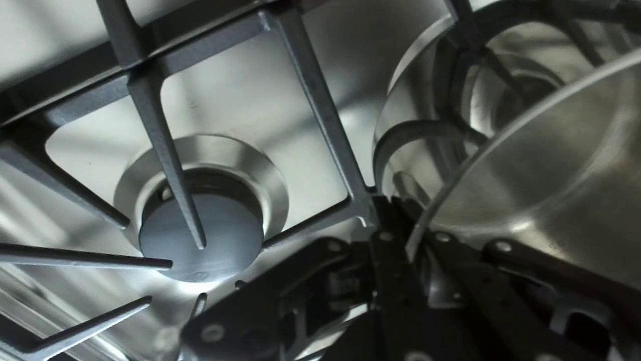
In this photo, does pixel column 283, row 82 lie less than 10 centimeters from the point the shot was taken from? No.
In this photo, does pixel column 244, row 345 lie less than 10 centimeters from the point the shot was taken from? Yes.
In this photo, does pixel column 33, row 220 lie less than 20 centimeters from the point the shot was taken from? No.
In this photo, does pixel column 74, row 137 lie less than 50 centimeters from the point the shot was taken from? Yes.
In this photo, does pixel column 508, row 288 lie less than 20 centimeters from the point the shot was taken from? Yes.
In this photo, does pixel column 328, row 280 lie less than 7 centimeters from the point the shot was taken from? No.
